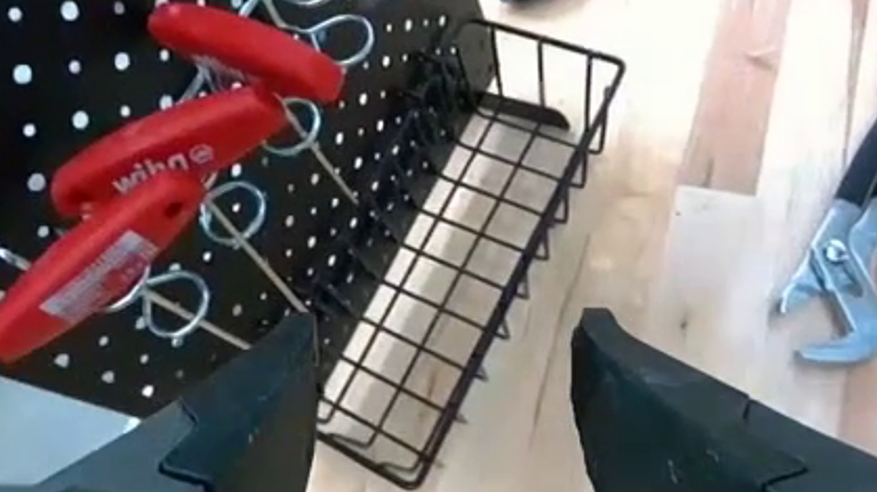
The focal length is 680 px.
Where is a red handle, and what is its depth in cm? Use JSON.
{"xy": [204, 132], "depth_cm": 19.9}
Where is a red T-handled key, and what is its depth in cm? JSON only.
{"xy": [227, 42], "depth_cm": 20.5}
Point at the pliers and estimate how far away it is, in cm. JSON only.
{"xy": [836, 266], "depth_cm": 36.3}
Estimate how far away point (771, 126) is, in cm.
41.9
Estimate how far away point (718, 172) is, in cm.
41.8
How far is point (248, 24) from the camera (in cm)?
20.6
